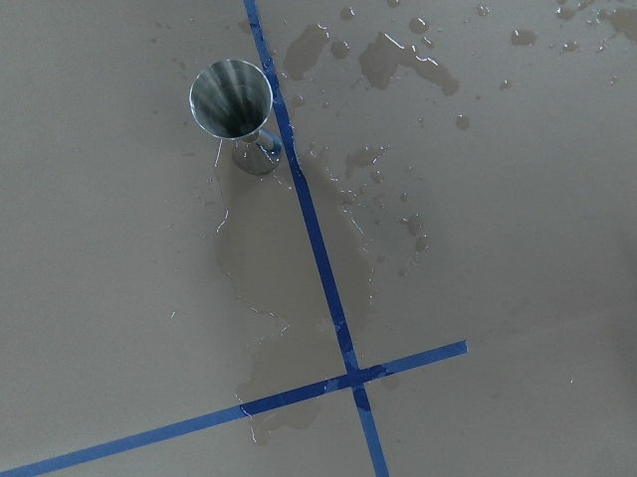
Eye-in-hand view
the spot at pixel x=98, y=426 depth (from camera): 0.37 metres.
camera range to the spot at pixel x=351, y=56: 0.39 metres.
true distance the spot at pixel x=351, y=56 to the spot at pixel x=220, y=228: 0.18 metres.
depth of the spot at pixel x=220, y=228: 0.38 metres.
